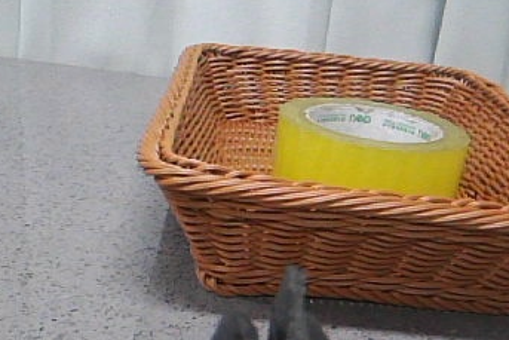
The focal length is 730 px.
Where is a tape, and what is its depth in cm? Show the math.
Pixel: (331, 140)
Opposite edges: (276, 134), (465, 155)
Size in the image = sqrt((465 - 276)**2 + (155 - 134)**2) = 190 px
Physical size ~ 10.5 cm
Distance from the camera = focal length * physical size / size in the image = 730 * 10.5 / 190 = 40.3 cm
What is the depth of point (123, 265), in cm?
35.8
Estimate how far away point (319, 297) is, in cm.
34.9
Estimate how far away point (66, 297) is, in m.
0.32
